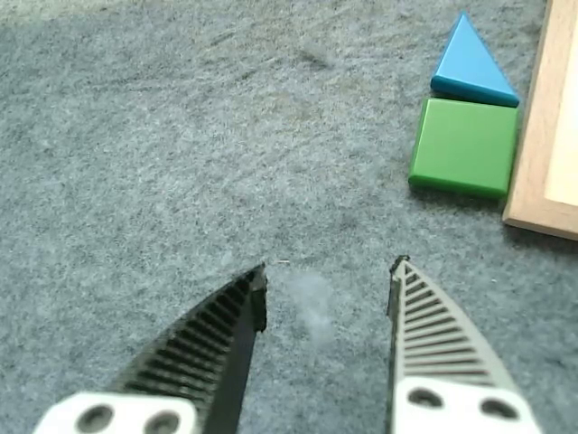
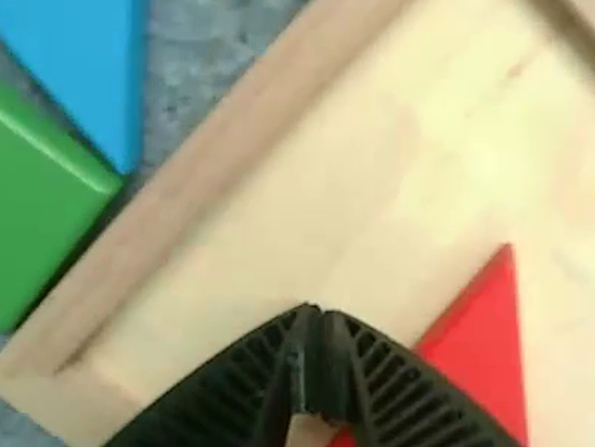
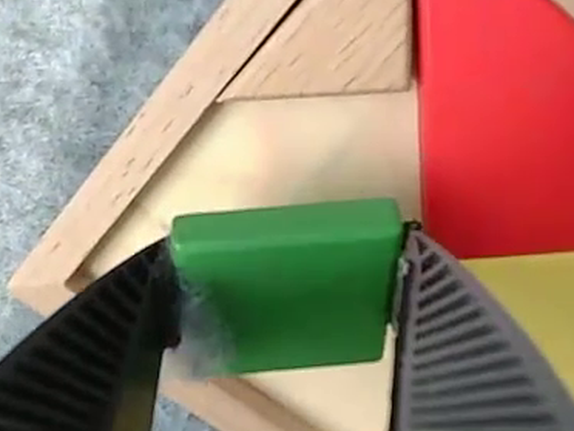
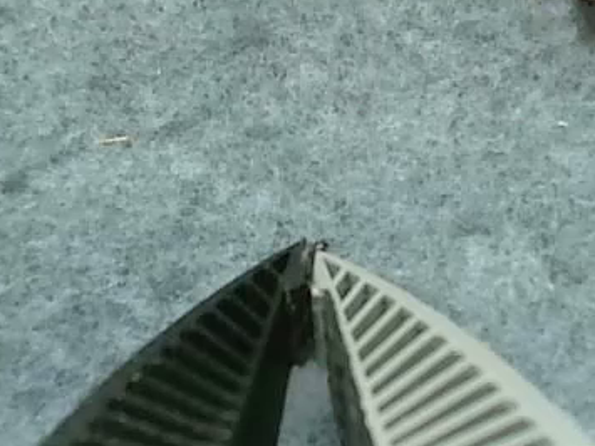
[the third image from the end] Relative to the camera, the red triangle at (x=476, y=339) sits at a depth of 10.9 centimeters.
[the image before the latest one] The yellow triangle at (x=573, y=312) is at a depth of 14.4 centimeters.
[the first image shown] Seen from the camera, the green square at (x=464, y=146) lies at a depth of 15.4 centimeters.
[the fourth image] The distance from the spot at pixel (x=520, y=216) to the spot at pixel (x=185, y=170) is 6.0 centimeters.
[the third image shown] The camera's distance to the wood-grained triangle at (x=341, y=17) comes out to 11.7 centimeters.
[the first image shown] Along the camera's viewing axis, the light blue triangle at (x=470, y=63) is 16.2 centimeters out.
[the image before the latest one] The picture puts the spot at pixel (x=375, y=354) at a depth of 13.5 centimeters.
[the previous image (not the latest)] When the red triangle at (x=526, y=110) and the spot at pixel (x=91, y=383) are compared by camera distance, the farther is the red triangle at (x=526, y=110).
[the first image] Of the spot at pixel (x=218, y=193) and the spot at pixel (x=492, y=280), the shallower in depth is the spot at pixel (x=492, y=280).
